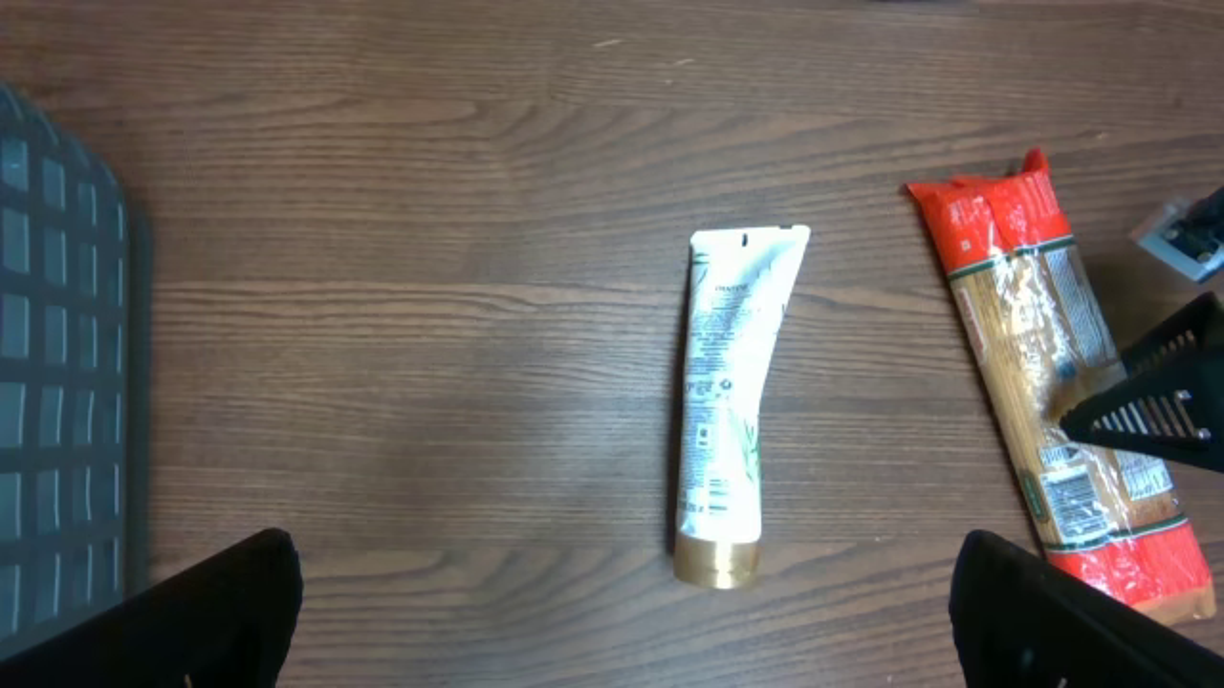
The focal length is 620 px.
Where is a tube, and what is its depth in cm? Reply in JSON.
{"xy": [746, 258], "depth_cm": 37.3}
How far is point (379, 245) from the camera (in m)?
0.387
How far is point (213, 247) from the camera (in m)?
0.378
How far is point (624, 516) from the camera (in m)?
0.381
